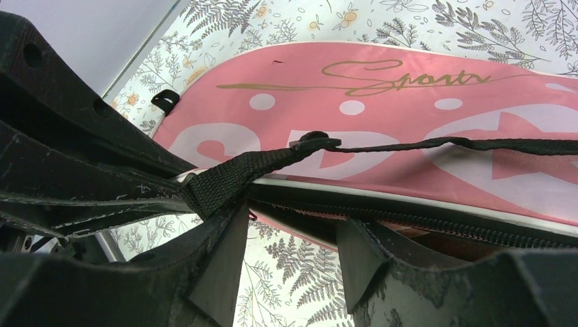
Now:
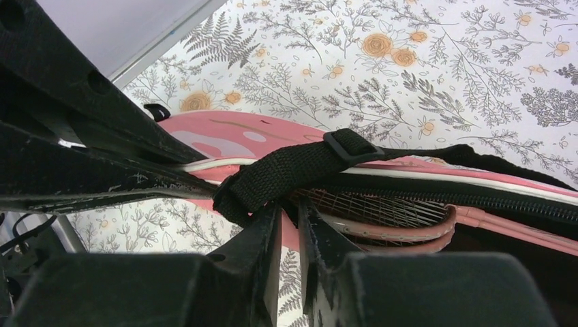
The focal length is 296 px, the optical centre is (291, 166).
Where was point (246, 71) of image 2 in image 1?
[247, 36]
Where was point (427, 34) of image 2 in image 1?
out of view
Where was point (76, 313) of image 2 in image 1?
on the gripper
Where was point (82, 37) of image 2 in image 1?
[88, 29]
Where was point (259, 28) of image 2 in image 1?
out of view
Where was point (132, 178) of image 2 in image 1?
moved
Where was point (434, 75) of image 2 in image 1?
[479, 0]
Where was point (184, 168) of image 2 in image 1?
moved
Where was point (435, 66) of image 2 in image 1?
out of view
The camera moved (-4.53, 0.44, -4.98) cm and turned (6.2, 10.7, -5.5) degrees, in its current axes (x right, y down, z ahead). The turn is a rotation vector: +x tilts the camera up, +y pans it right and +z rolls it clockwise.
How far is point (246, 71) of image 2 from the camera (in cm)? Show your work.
In image 1: (247, 36)
Lens distortion: small
Corrected for the turn = (247, 36) rotated by (-6.2, -10.7, 5.5) degrees = (203, 62)
Parallax in x = 203 - 246 = -43 px
Pixels from centre = 203 - 291 = -88 px
Depth = (focal length * move right - pixels from centre * move ahead) / parallax = (296 * (-4.53) - (-88) * (-4.98)) / (-43) = (-1340.88 - 438.24) / (-43) = -1779.12 / (-43) = 41.4 cm
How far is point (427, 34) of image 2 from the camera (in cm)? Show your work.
In image 1: out of view, so can't triangulate
Estimated depth ≈ 39.4 cm
